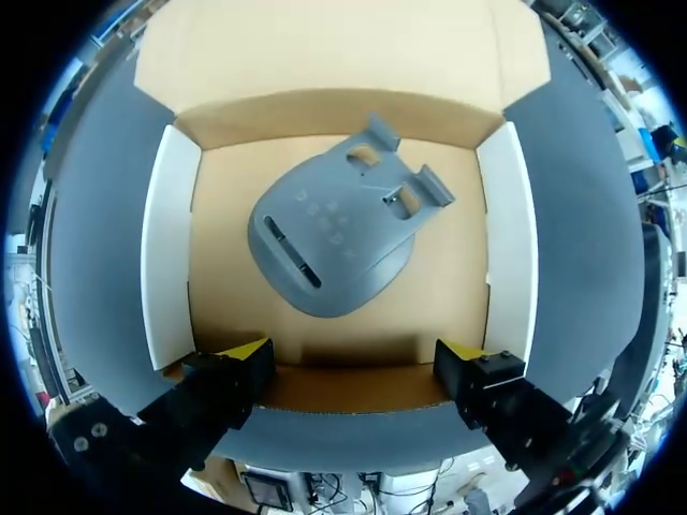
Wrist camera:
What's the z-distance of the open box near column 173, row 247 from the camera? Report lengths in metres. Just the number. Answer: 0.110
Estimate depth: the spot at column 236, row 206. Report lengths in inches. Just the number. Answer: 5.0
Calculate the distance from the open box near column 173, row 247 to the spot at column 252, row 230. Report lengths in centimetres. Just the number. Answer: 5.9
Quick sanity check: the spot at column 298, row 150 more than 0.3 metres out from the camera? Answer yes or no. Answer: no
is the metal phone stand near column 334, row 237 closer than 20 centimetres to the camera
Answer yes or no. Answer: yes
